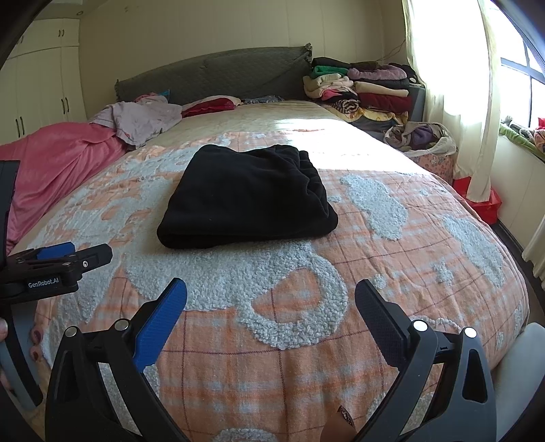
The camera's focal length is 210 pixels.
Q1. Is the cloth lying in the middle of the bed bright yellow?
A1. No, it's black.

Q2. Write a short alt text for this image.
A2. Black cloth on a patterned bed, seen from behind a gripper's open fingers.

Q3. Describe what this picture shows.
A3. A gripper with black and blue parts is in front of a bed with a patterned orange and pale blue cover, a black cloth lying on it, and a pile of folded clothes at the far end.

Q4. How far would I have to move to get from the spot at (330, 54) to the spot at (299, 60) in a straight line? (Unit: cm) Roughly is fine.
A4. 48 cm.

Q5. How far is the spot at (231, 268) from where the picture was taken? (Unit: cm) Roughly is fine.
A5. 21 cm.

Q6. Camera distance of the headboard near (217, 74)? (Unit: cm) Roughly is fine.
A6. 164 cm.

